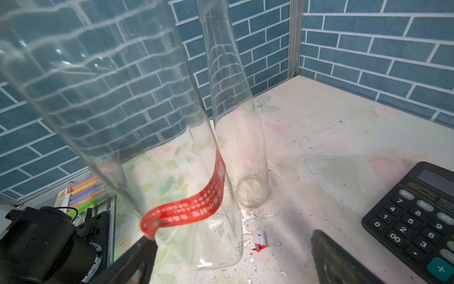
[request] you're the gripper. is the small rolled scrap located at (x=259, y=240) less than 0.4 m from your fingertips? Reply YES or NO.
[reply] YES.
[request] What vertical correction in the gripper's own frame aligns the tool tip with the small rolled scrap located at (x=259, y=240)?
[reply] Down: 0.162 m.
